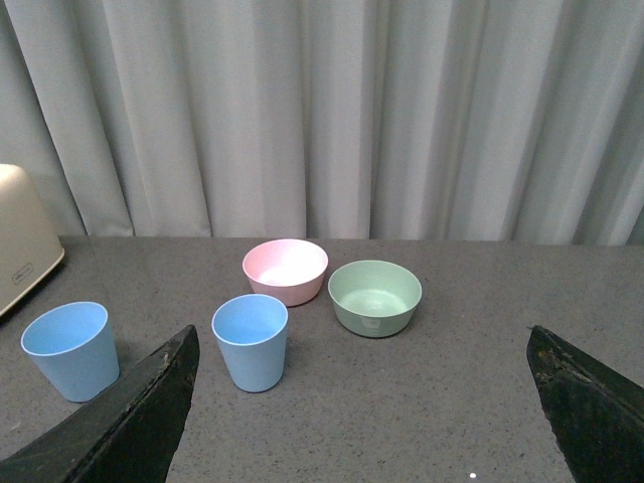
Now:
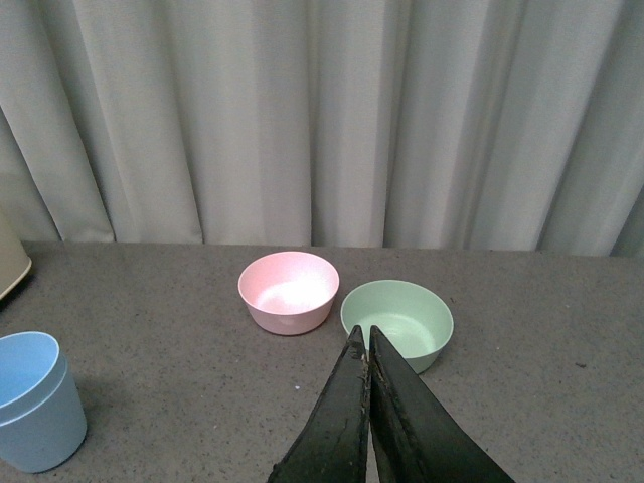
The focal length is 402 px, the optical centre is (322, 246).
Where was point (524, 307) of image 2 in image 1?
[488, 285]
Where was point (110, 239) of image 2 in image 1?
[129, 234]
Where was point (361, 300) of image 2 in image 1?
[346, 277]
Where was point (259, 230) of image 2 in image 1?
[260, 224]
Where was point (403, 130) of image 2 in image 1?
[383, 136]
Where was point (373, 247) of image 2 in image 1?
[361, 238]
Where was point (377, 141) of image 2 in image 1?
[361, 145]
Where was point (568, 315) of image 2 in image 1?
[525, 291]
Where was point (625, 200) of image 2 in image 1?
[578, 195]
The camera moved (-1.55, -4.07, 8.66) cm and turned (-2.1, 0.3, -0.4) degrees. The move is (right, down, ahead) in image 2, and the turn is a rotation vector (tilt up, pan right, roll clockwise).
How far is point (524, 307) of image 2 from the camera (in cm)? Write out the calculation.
Match in image 1: (488, 285)
Lens distortion: small
Without the rotation = (488, 285) rotated by (2.1, -0.3, 0.4) degrees = (485, 271)
Parallax in x = 485 - 524 = -39 px
Pixels from centre = 485 - 322 = 163 px
Depth = (focal length · move right - pixels from centre · move ahead) / parallax = (402 · (-1.55) - 163 · 8.66) / (-39) = (-623.1 - 1411.58) / (-39) = -2034.68 / (-39) = 52.2 cm
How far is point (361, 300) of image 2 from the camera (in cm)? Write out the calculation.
Match in image 1: (346, 277)
Lens distortion: small
Without the rotation = (346, 277) rotated by (2.1, -0.3, 0.4) degrees = (344, 262)
Parallax in y = 262 - 300 = -38 px
Pixels from centre = 262 - 246 = 16 px
Depth = (focal length · move down - pixels from centre · move ahead) / parallax = (402 · (-4.07) - 16 · 8.66) / (-38) = (-1636.14 - 138.56) / (-38) = -1774.7 / (-38) = 46.7 cm
